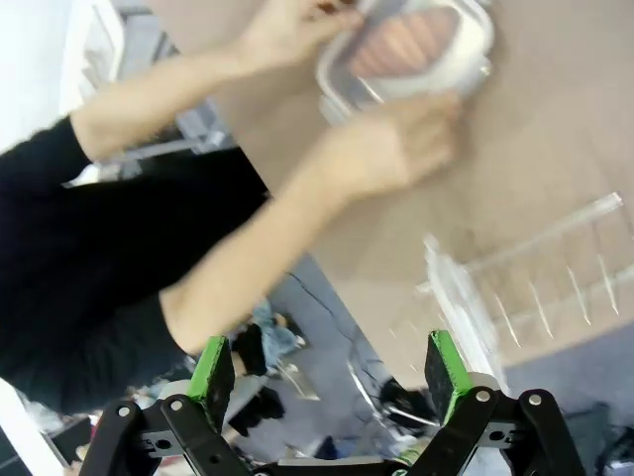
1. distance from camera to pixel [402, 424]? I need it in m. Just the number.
1.941
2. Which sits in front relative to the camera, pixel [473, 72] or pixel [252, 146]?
pixel [473, 72]
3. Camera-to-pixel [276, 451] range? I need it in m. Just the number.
3.594
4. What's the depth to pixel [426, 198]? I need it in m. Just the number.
0.436
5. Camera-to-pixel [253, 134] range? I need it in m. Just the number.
0.588
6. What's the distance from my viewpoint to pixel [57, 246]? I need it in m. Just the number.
0.431
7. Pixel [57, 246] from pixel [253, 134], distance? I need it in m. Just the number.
0.366
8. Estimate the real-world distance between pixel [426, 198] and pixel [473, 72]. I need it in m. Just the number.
0.174
